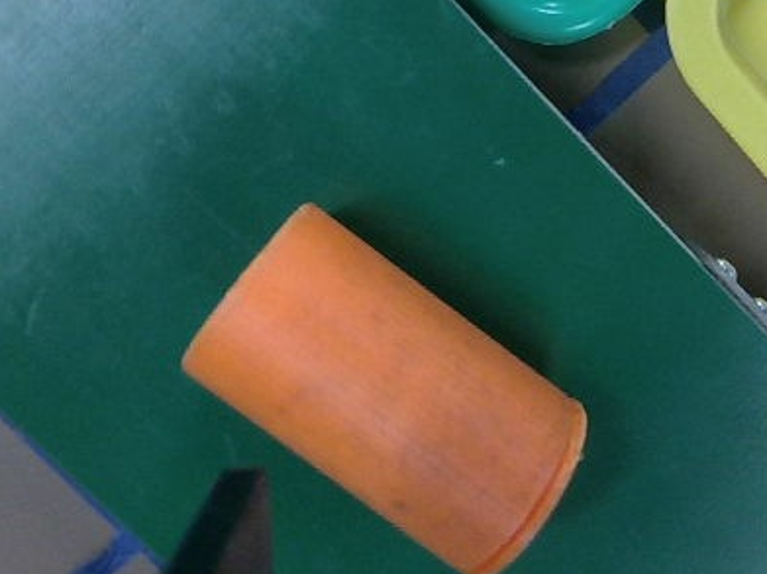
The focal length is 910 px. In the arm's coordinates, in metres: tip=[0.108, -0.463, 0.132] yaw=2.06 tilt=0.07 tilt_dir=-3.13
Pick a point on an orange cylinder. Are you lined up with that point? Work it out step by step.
Orange cylinder: at (326, 345)
Spot straight below the gripper: (524, 423)
Gap right in the image ≈ -0.040 m
Gap up in the image ≈ 0.018 m
Image right, in the arm's axes = (cos(yaw), sin(yaw)) = (cos(2.06), sin(2.06)) = (-0.470, 0.883)
Image up, in the arm's axes = (-sin(yaw), cos(yaw)) = (-0.883, -0.470)
Move = gap right · image right + gap up · image up = -0.040 · (-0.470, 0.883) + 0.018 · (-0.883, -0.470) = (0.003, -0.044) m
New position = tip + move = (0.108, -0.463) + (0.003, -0.044) = (0.111, -0.507) m
Distance to move = √(0.003² + (-0.044)²) = 0.044 m
Lined up (within 0.02 m)? 0.044 ≥ 0.02, so no
